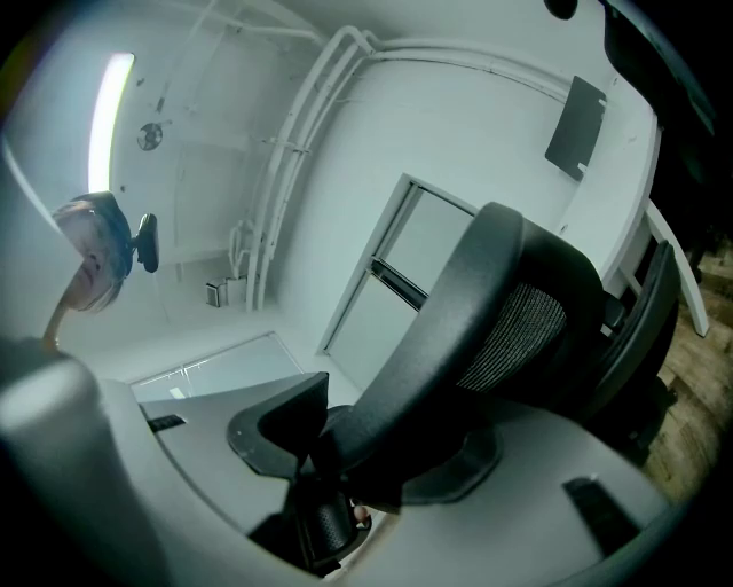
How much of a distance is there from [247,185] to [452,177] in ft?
7.11

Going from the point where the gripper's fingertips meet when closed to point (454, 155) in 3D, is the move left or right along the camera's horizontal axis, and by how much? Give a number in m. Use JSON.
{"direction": "right", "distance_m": 0.574}

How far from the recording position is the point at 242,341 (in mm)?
1773

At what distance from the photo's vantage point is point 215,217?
5.403ft

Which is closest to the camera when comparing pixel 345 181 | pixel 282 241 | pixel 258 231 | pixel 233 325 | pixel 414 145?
pixel 414 145

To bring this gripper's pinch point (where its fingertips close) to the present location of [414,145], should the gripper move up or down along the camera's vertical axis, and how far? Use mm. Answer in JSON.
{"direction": "up", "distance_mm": 1113}

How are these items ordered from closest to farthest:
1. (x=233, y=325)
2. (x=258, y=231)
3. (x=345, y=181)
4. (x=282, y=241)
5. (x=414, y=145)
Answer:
1. (x=414, y=145)
2. (x=345, y=181)
3. (x=258, y=231)
4. (x=233, y=325)
5. (x=282, y=241)

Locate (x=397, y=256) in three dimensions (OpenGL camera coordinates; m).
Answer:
(0.271, 0.304, -1.465)

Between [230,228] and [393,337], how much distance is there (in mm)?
2415

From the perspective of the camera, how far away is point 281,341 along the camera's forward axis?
79.47 inches

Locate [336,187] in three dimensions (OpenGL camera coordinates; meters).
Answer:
(-0.290, 0.991, -1.496)

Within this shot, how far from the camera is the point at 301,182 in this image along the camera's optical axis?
150.8cm

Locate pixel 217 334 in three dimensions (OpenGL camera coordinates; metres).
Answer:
(-1.787, -0.512, -1.663)

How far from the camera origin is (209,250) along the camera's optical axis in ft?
6.00

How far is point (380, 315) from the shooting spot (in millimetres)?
1628

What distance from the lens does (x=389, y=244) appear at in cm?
147.1

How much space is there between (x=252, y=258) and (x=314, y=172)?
3.910 feet

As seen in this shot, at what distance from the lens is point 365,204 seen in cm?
134.2

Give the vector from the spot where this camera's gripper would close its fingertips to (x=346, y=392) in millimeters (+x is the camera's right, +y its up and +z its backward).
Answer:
(-228, -1132, -1744)

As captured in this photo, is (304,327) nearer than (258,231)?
No

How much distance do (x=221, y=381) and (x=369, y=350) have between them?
159.0 centimetres

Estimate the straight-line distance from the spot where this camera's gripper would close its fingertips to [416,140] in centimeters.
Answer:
149.4

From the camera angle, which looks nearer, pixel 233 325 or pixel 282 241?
pixel 233 325

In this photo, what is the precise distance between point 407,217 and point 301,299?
157.3 centimetres

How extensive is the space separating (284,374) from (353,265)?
4.703ft

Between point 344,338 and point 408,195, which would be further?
point 344,338

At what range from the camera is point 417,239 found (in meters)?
1.34
